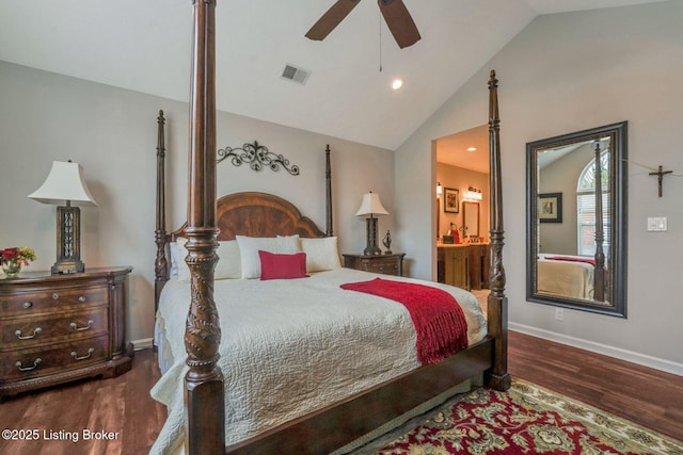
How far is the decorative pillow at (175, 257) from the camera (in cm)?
288.5
